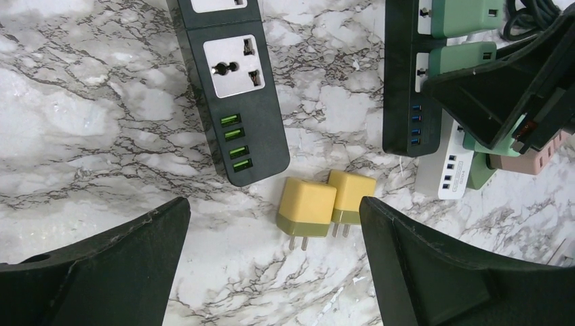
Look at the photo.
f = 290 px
Reading this image like a line of Arabic text, which would you reach first, the green strip seen at x=296, y=229 or the black power strip seen at x=412, y=111?
Answer:
The black power strip.
Which sideways direction, left or right, would bring the gripper nearer to the black power strip seen at x=412, y=111 as the camera sees it?
Answer:
Right.
If you pan a magnifier upward starting at the photo's bottom edge, which of the black power strip seen at x=412, y=111 or the green strip seen at x=296, y=229 does it pass over first?
Answer:
The green strip.
